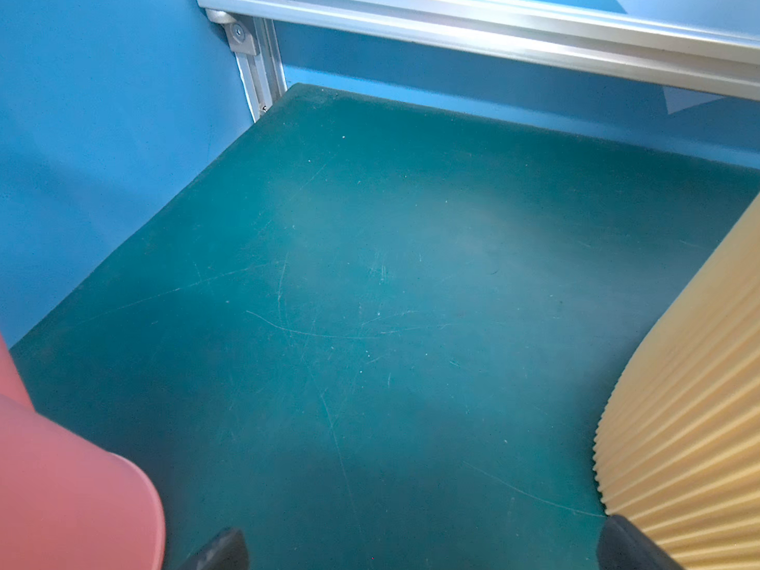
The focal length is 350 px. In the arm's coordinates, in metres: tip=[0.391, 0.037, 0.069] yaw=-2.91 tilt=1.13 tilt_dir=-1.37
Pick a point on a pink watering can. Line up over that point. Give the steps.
Pink watering can: at (44, 515)
Spot straight below the gripper: (402, 566)
Offset right in the image ~ -0.097 m
Offset up in the image ~ 0.005 m
Image right, in the arm's axes = (cos(yaw), sin(yaw)) = (cos(-2.91), sin(-2.91)) = (-0.973, -0.230)
Image up, in the arm's axes = (-sin(yaw), cos(yaw)) = (0.230, -0.973)
Move = offset right * image right + offset up * image up = -0.097 * (-0.973, -0.230) + 0.005 * (0.230, -0.973) = (0.096, 0.017) m
New position = tip + move = (0.391, 0.037) + (0.096, 0.017) = (0.487, 0.054) m
Distance to move = sqrt(0.096**2 + 0.017**2) = 0.097 m
Lined up already (within 0.02 m)? 0.097 >= 0.02, so no
